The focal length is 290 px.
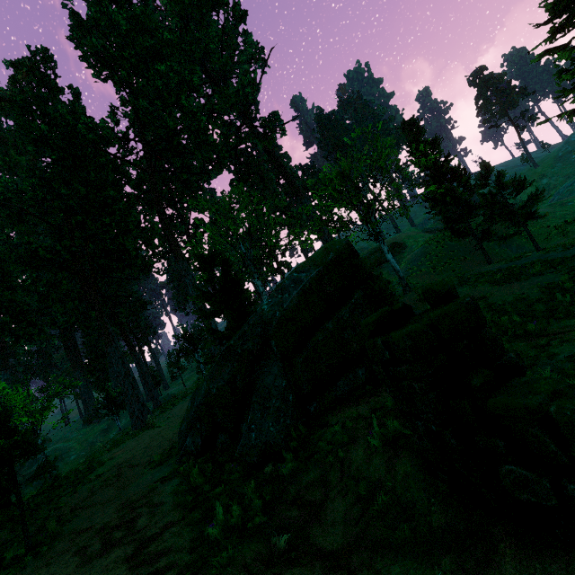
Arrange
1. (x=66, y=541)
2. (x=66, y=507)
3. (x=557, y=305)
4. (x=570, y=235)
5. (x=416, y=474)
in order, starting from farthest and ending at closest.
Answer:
(x=570, y=235)
(x=66, y=507)
(x=557, y=305)
(x=66, y=541)
(x=416, y=474)

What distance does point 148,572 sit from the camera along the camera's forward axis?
4.56m

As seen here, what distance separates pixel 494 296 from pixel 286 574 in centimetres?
1116

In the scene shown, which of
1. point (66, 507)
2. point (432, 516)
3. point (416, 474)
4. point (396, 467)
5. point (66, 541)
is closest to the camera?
point (432, 516)

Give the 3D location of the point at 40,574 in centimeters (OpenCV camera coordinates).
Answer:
(-481, 560, 561)

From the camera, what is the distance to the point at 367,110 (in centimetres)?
6228

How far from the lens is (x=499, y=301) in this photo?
34.6 ft

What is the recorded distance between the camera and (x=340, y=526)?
4371 millimetres

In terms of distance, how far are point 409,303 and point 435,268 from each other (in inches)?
743

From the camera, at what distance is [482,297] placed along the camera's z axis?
11.2m

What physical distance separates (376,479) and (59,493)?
43.1ft

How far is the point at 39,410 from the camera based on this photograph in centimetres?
1850

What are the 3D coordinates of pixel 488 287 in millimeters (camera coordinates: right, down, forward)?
(8130, 18, 11641)

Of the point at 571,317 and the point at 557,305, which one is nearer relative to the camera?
the point at 571,317

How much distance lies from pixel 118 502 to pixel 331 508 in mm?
6599

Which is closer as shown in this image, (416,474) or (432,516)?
(432,516)

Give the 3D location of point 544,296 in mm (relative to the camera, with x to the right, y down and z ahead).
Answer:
(8378, 308, 9391)

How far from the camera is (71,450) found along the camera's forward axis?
32656 millimetres

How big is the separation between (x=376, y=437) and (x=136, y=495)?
6943mm

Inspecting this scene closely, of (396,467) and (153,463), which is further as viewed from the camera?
(153,463)

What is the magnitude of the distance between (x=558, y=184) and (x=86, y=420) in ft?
292

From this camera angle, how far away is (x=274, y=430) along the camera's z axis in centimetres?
727

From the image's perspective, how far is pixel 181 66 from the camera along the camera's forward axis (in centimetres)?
3516
